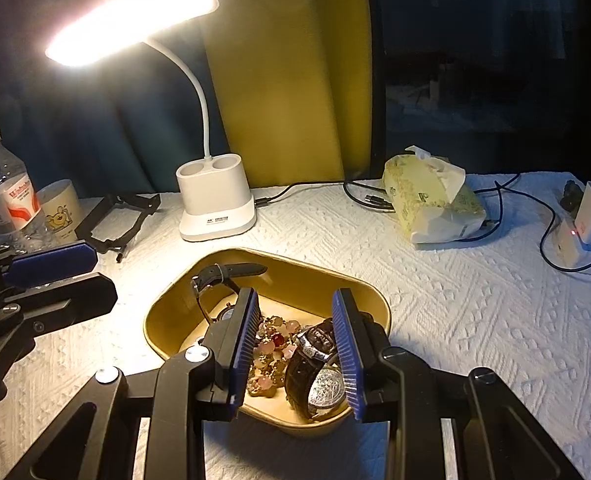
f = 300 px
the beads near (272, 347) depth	8.3in
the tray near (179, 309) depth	9.1in
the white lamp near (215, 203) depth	15.2in
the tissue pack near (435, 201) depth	11.0in
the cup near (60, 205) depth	14.2in
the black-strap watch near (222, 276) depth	8.0in
